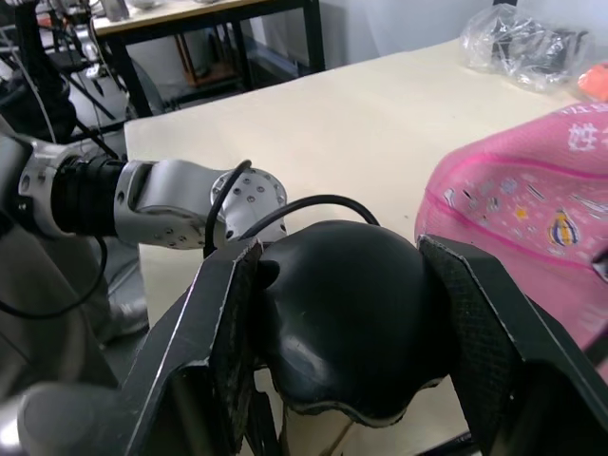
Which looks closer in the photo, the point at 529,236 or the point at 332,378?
the point at 332,378

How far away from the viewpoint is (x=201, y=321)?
0.062 meters

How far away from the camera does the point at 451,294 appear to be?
0.079 metres

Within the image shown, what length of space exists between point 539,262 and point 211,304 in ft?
0.606

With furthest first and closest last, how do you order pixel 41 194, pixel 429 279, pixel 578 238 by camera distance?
pixel 41 194 > pixel 578 238 > pixel 429 279

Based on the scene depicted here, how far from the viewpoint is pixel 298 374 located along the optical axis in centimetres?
6.9

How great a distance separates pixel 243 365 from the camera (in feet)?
0.248

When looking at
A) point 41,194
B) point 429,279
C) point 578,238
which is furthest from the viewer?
point 41,194

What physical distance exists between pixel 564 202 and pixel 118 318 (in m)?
1.096

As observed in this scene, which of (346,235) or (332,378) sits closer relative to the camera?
(332,378)

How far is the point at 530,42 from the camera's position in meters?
0.576

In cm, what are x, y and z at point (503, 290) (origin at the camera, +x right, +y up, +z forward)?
(3.6, -1.2, 6.6)

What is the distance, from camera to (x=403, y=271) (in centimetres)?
8.2

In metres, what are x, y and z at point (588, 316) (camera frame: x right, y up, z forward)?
(0.131, -0.043, 0.171)

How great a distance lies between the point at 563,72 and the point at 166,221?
0.587 metres

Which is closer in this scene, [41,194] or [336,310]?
[336,310]

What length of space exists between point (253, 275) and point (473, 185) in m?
0.153

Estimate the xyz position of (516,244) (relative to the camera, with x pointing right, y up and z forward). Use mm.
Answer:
(111, -11, 195)

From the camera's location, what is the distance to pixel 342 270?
0.080 metres

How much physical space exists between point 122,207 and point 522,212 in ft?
0.834

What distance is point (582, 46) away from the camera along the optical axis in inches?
20.88

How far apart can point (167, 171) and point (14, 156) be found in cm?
11.0

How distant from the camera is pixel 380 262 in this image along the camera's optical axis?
8.2 cm
